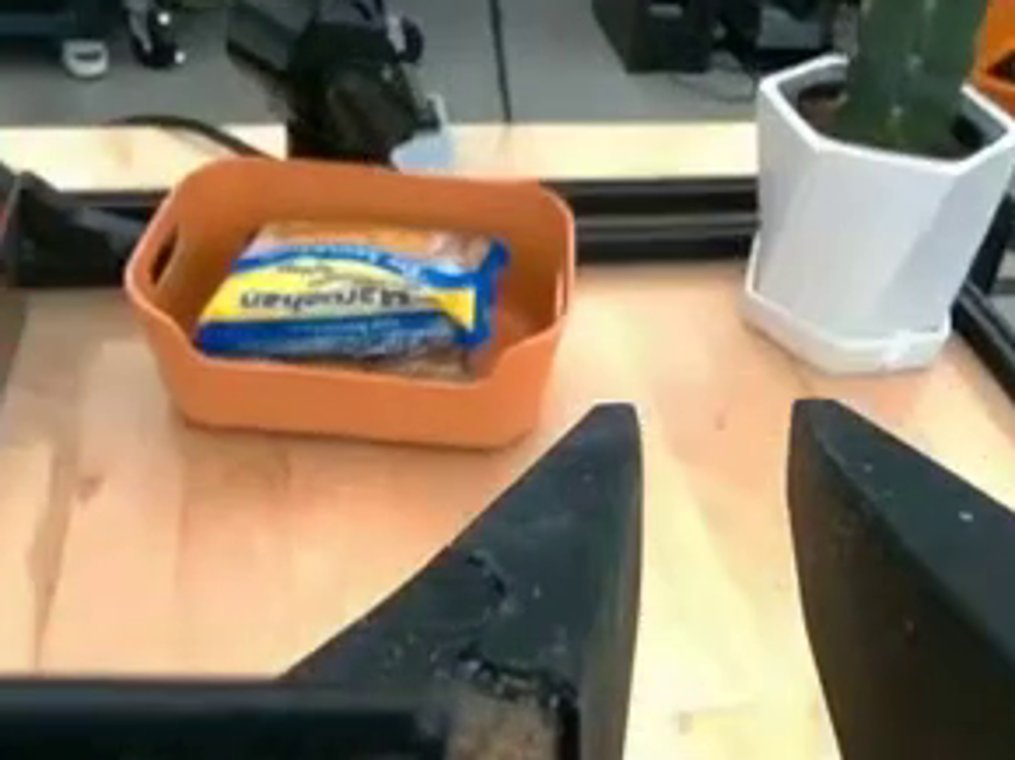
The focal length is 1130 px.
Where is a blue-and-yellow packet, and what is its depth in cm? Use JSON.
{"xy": [355, 299], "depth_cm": 51.6}
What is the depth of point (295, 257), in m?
0.546
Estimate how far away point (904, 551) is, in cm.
7.4
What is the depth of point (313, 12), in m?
0.577
